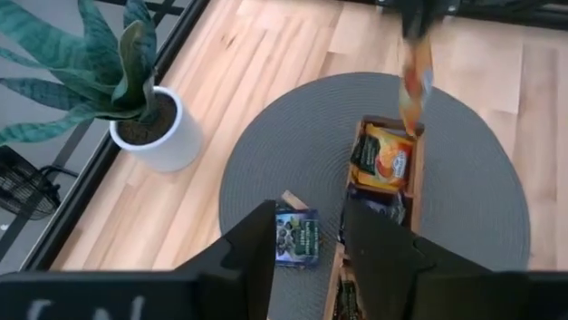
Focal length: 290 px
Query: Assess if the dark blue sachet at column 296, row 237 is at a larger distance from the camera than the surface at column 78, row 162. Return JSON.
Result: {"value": false}
